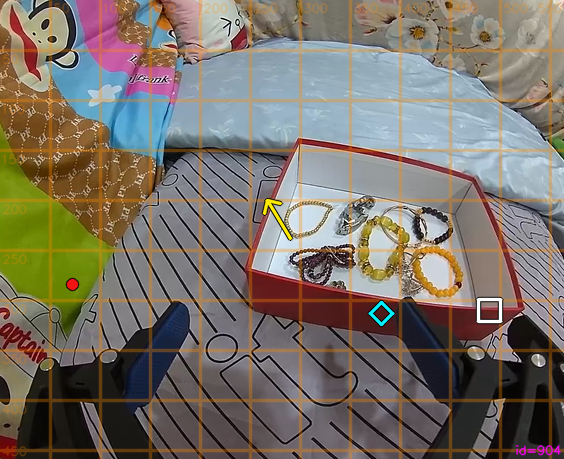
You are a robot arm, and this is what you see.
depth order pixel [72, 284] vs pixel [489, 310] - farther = pixel [72, 284]
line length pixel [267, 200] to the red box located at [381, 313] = 18.5 cm
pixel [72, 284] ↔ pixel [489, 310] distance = 39.2 cm
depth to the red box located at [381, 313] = 16.3 cm
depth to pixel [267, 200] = 29.8 cm
